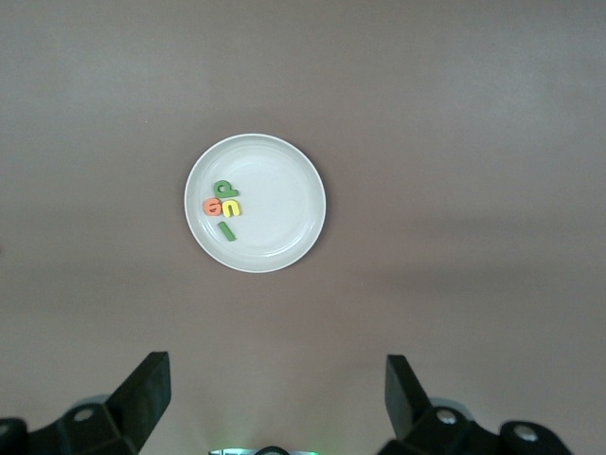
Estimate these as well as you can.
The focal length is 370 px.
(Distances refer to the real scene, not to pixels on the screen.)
(1) how far away is the point at <169, 192> from the point at <207, 335>
Solution: The distance of the point at <207, 335> from the point at <169, 192> is about 23.6 centimeters.
(2) Let me know the depth of the point at <316, 210>.
Solution: The z-distance from the camera to the point at <316, 210> is 52.5 centimeters.
(3) Is the point at <281, 71> more remote from the camera than the point at <207, 335>?
Solution: nope
(4) If I'm looking through this camera, how far away is the point at <169, 192>?
Solution: The depth of the point at <169, 192> is 53.5 centimeters.
(5) Estimate the camera's range to the point at <158, 162>.
Solution: From the viewpoint of this photo, the point at <158, 162> is 52.4 centimeters away.
(6) How much distance lies between the point at <158, 162> and the point at <536, 183>, point to point?
Solution: A string stretched from the point at <158, 162> to the point at <536, 183> would measure 54.5 centimeters.
